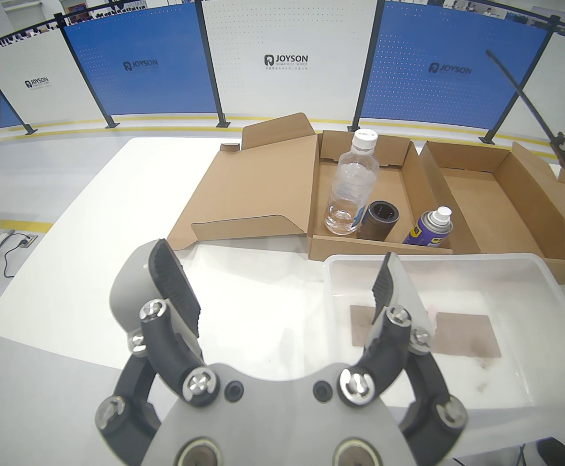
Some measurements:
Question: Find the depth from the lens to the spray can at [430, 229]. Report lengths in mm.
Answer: 288

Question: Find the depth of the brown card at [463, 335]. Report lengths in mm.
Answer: 290

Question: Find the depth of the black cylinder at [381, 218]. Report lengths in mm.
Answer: 331

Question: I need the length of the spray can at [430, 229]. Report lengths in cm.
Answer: 6

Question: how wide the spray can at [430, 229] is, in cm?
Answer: 4

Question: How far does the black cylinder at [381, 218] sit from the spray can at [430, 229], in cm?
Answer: 7

